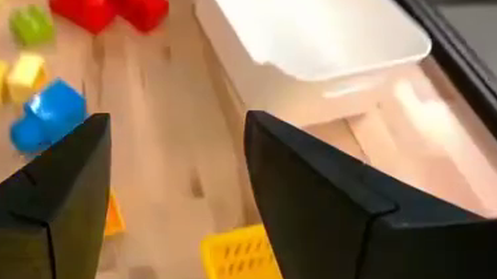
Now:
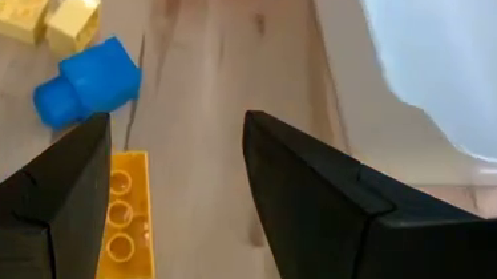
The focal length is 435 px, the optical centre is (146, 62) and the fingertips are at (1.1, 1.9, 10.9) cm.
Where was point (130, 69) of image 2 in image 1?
[77, 99]
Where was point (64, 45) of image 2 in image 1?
[24, 95]
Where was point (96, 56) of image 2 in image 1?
[50, 94]
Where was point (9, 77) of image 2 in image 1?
out of view
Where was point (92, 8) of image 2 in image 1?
[39, 64]
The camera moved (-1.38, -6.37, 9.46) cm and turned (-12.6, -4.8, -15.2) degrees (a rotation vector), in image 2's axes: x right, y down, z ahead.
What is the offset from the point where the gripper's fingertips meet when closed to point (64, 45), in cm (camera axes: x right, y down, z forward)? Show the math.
Match in image 1: (24, 95)
Lens distortion: small
With the camera's turn undone = (24, 95) rotated by (12.6, 4.8, 15.2) degrees = (69, -28)
Disparity in y = -28 − 45 = -73 px
Pixels from centre = -28 − 62 = -90 px
Depth = (focal length × move down − pixels from centre × move ahead) / disparity = (435 × (-6.37) − (-90) × 9.46) / (-73) = (-2770.95 − (-851.4)) / (-73) = -1919.55 / (-73) = 26.3 cm
Right of the camera = (x − centre x) × depth / focal length = (64 − 146) × 26.3 / 435 = -5.0 cm
Down from the camera = (y − centre y) × depth / focal length = (45 − 62) × 26.3 / 435 = -1.0 cm
Offset = (right, down, depth) − fingertips = (-5.0, -1.0, 26.3) − (1.1, 1.9, 10.9) = (-6.1, -2.9, 15.4) cm
Between the fingers? no
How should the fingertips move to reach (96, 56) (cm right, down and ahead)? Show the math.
Match in image 1: (50, 94)
Lens distortion: small
With the camera's turn undone = (50, 94) rotated by (12.6, 4.8, 15.2) degrees = (94, -22)
Disparity in y = -22 − 56 = -78 px
Pixels from centre = -22 − 62 = -84 px
Depth = (focal length × move down − pixels from centre × move ahead) / disparity = (435 × (-6.37) − (-84) × 9.46) / (-78) = (-2770.95 − (-794.64)) / (-78) = -1976.31 / (-78) = 25.3 cm
Right of the camera = (x − centre x) × depth / focal length = (96 − 146) × 25.3 / 435 = -2.9 cm
Down from the camera = (y − centre y) × depth / focal length = (56 − 62) × 25.3 / 435 = -0.3 cm
Offset = (right, down, depth) − fingertips = (-2.9, -0.3, 25.3) − (1.1, 1.9, 10.9) = (-4.0, -2.2, 14.4) cm
Between the fingers? no
